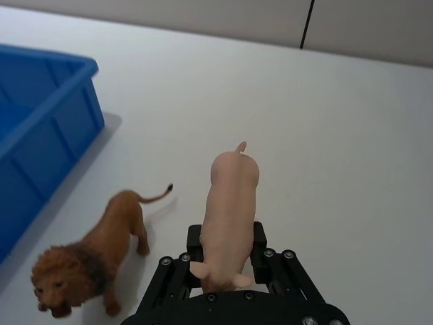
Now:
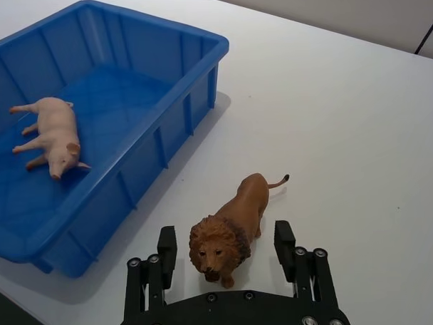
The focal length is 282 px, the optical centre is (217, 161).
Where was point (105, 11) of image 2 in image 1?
out of view
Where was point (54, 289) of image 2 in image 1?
out of view
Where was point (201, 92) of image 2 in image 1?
[77, 116]
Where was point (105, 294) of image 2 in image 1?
out of view
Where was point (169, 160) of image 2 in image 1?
[53, 191]
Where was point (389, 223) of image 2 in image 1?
[279, 210]
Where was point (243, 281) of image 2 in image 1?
[131, 303]
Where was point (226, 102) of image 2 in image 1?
[117, 121]
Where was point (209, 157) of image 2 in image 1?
[97, 180]
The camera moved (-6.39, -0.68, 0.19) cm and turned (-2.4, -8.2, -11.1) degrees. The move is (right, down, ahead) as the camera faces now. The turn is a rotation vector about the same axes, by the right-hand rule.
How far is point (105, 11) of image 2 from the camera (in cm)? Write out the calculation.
Match in image 1: out of view, so can't triangulate
Estimated depth: about 29.8 cm
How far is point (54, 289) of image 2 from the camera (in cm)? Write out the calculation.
Match in image 1: out of view, so can't triangulate
Estimated depth: about 18.3 cm
